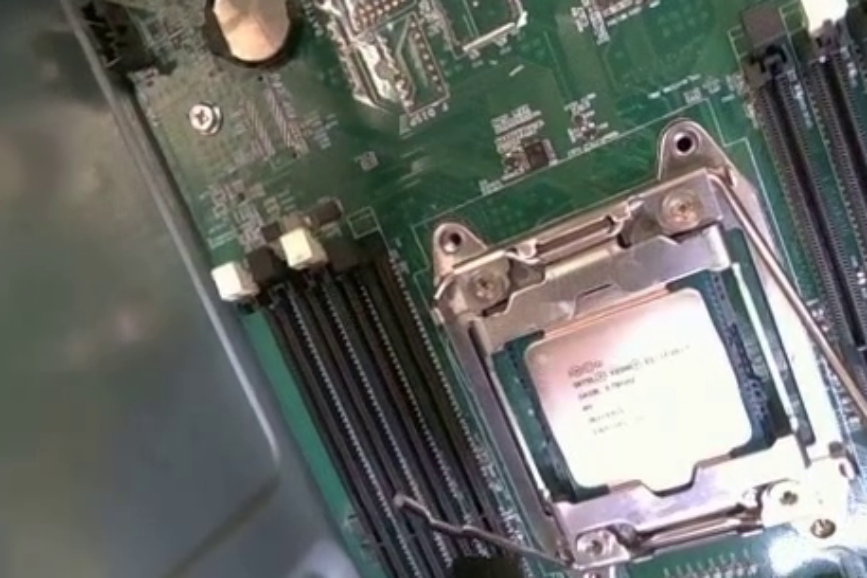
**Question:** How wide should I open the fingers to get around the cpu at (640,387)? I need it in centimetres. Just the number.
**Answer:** 4.4

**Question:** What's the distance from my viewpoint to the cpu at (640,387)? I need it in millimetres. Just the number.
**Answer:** 170

